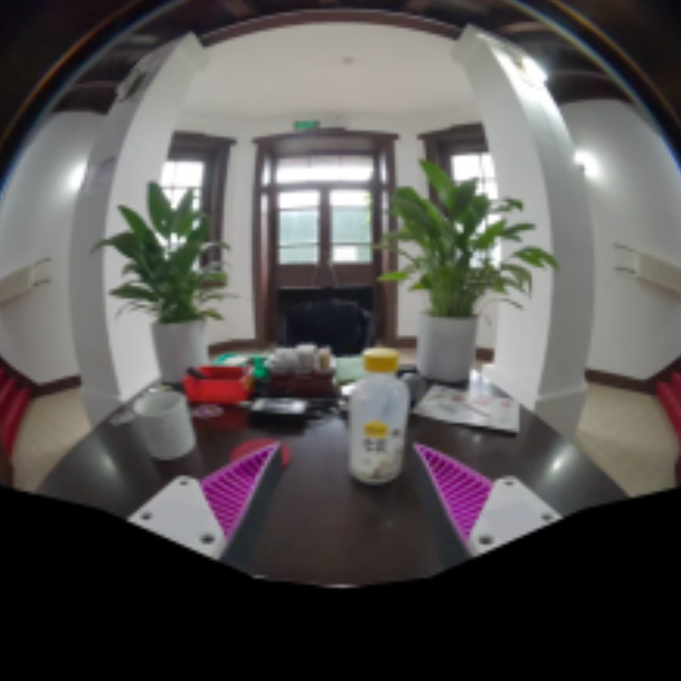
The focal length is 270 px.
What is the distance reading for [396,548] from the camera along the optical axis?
213 millimetres

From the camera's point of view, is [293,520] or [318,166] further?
[318,166]

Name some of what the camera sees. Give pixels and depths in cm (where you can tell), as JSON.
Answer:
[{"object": "white mug", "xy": [166, 424], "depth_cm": 32.9}, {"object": "small clear bottle", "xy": [377, 424]}, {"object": "dark table", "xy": [321, 523], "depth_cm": 25.3}]

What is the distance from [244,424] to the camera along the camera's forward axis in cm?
46.9

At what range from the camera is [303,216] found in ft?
15.009

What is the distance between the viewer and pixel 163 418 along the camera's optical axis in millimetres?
324

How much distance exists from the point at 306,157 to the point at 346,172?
849 millimetres

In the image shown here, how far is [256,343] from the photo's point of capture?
4.681 m

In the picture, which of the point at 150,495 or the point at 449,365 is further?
the point at 449,365

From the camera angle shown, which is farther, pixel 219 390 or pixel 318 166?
pixel 318 166

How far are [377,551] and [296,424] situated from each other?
0.977 ft

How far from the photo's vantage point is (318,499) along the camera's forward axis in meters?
0.294

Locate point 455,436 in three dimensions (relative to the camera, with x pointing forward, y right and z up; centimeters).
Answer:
(41.2, 19.5, -16.3)

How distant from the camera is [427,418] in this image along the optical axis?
48.5 centimetres

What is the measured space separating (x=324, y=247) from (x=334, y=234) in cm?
28.6

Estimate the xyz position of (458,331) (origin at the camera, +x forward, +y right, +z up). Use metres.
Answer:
(0.641, 0.297, 0.024)

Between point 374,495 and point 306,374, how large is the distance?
1.250 feet

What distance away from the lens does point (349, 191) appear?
14.571 feet
